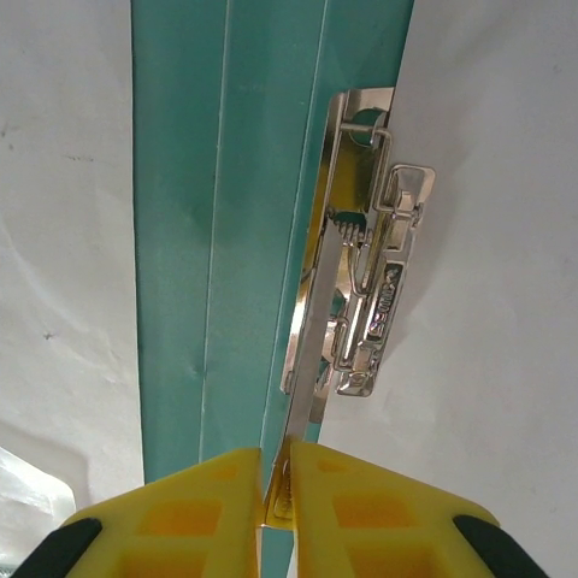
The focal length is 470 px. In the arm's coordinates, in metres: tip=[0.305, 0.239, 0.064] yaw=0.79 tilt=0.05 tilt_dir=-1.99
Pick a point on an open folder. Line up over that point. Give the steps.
Open folder: at (205, 241)
Spot straight below the gripper: (283, 348)
Gap right in the picture: about -0.020 m
Gap up in the picture: about 0.030 m
Picture right, in the arm's axes = (cos(yaw), sin(yaw)) = (cos(0.79), sin(0.79)) = (0.704, 0.710)
Picture up, in the arm's axes = (-sin(yaw), cos(yaw)) = (-0.710, 0.704)
Move = gap right * picture right + gap up * picture up = -0.020 * (0.704, 0.710) + 0.030 * (-0.710, 0.704) = (-0.035, 0.007) m
Goal = tip + move = (0.305, 0.239) + (-0.035, 0.007) = (0.270, 0.246) m
Length of the move = sqrt((-0.035)^2 + 0.007^2) = 0.036 m
Lined up before moving (within 0.02 m)? 0.036 >= 0.02, so no
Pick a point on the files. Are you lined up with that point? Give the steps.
Files: at (177, 241)
Spot straight below the gripper: (283, 348)
Gap right in the picture: about -0.027 m
Gap up in the picture: about 0.031 m
Picture right, in the arm's axes = (cos(yaw), sin(yaw)) = (cos(0.79), sin(0.79)) = (0.704, 0.710)
Picture up, in the arm's axes = (-sin(yaw), cos(yaw)) = (-0.710, 0.704)
Move = gap right * picture right + gap up * picture up = -0.027 * (0.704, 0.710) + 0.031 * (-0.710, 0.704) = (-0.041, 0.003) m
Goal = tip + move = (0.305, 0.239) + (-0.041, 0.003) = (0.264, 0.242) m
Length of the move = sqrt((-0.041)^2 + 0.003^2) = 0.041 m
Lined up (within 0.02 m)? 0.041 >= 0.02, so no
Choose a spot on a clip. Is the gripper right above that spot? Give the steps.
Clip: at (370, 302)
Spot straight below the gripper: (283, 348)
Gap right in the picture: about 0.023 m
Gap up in the picture: about 0.013 m
Picture right, in the arm's axes = (cos(yaw), sin(yaw)) = (cos(0.79), sin(0.79)) = (0.704, 0.710)
Picture up, in the arm's axes = (-sin(yaw), cos(yaw)) = (-0.710, 0.704)
Move = gap right * picture right + gap up * picture up = 0.023 * (0.704, 0.710) + 0.013 * (-0.710, 0.704) = (0.007, 0.025) m
Goal = tip + move = (0.305, 0.239) + (0.007, 0.025) = (0.312, 0.264) m
Length of the move = sqrt(0.007^2 + 0.025^2) = 0.026 m
Lined up (within 0.02 m)? 0.026 >= 0.02, so no
